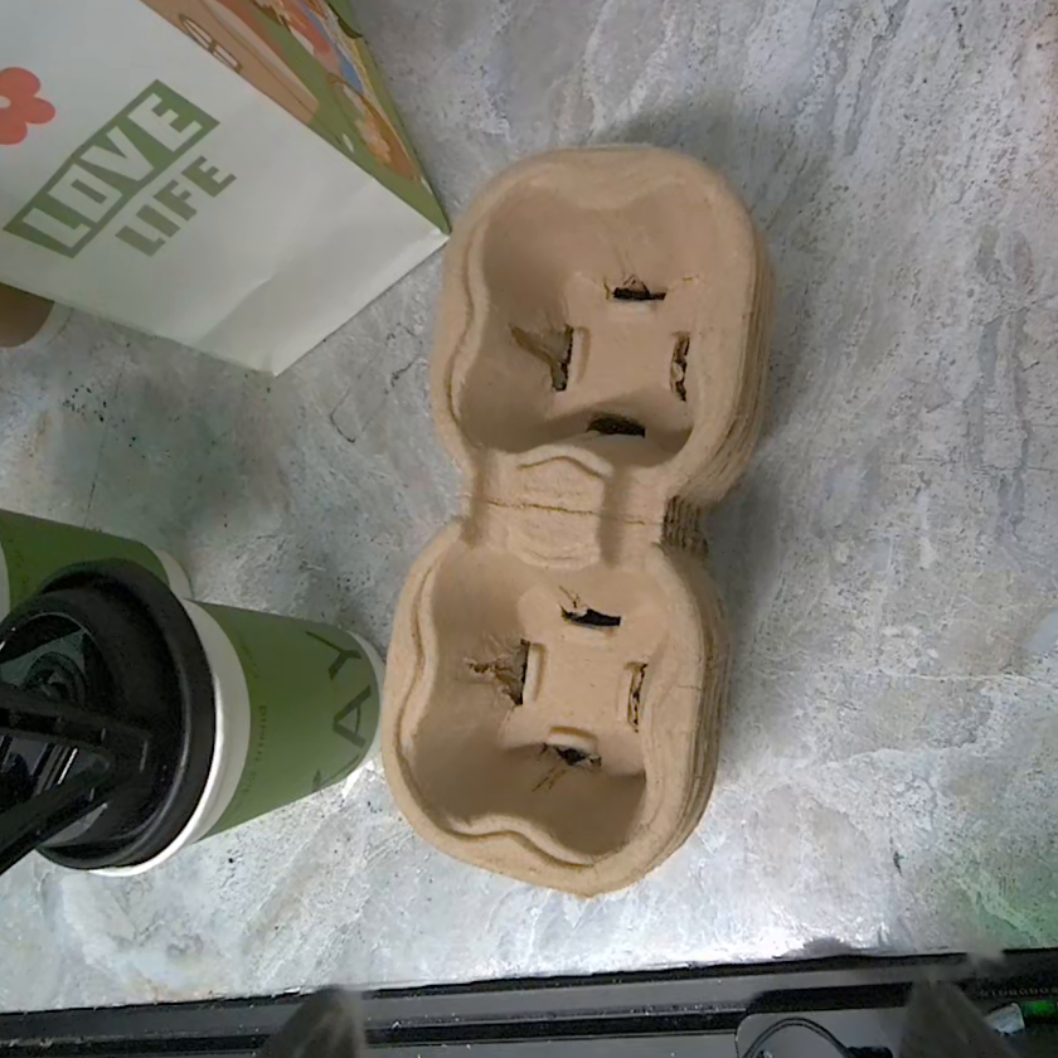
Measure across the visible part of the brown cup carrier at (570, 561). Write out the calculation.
True size ≈ 21.2 cm
Edges: (530, 880), (623, 147)
Apparent size = √((623 - 530)² + (880 - 147)²) = 739 px
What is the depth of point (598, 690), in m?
0.296
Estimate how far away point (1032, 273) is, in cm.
29.4
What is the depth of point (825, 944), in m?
0.300
